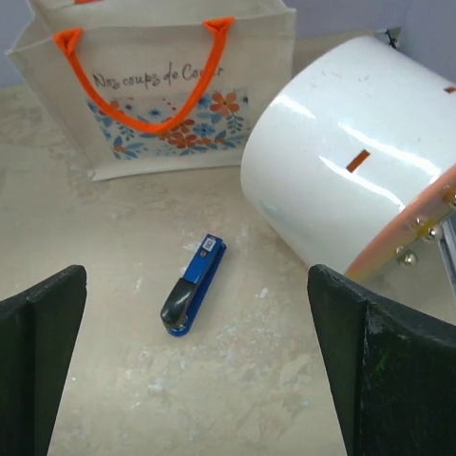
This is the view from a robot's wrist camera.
<question>Please estimate the fingertips' distance from the orange handle located at (66, 38).</question>
<answer>It measures 40.1 cm.</answer>
<question>How far would my fingertips travel in a straight line to get to the canvas bag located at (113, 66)?</question>
<answer>Around 40.5 cm, I'd say.</answer>
